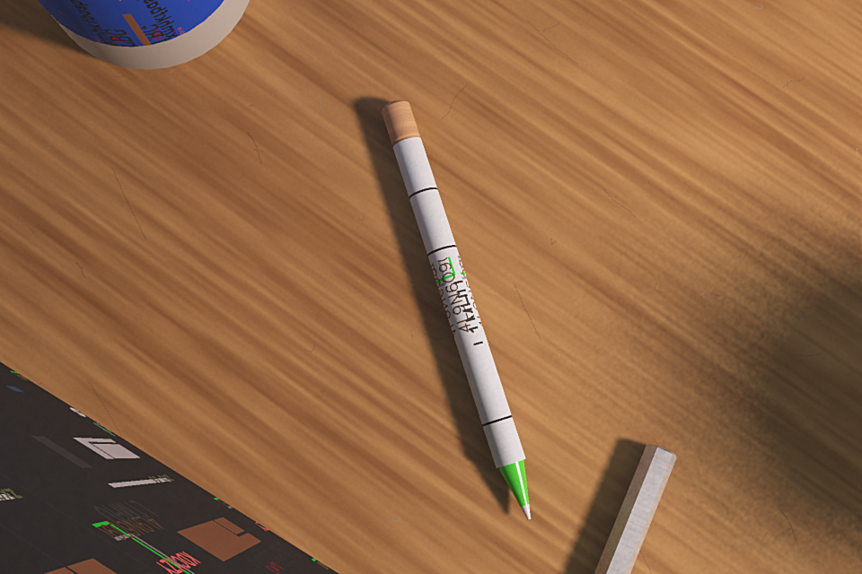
Q: Identify the one closer to the camera: point (15, 31) or point (101, 539). Return JSON.
A: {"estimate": "point (101, 539)"}
Q: Tell me how far it is between point (485, 403) and point (455, 247). Report lengths in centimetres. A rough figure will do. Return JSON.
A: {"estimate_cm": 4}
Q: Find the depth of the pen at (457, 299). Report lengths in centimetres. A rough figure will do. Return JSON.
A: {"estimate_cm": 24}
Q: Distance of point (485, 403) from the lens in centimetres? A rough figure will do. Return JSON.
A: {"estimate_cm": 24}
Q: Looking at this photo, what's the depth of point (455, 247) in centimetres? A rough figure will do. Return JSON.
A: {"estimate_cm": 25}
Q: Distance between point (134, 439) and the pen at (457, 299) please
Report lengths in centimetres. A rough figure will do. Return JSON.
A: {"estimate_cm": 9}
Q: How far into the scene is point (433, 237), counting from the camera in centimetres? A rough figure will do. Return JSON.
A: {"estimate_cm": 25}
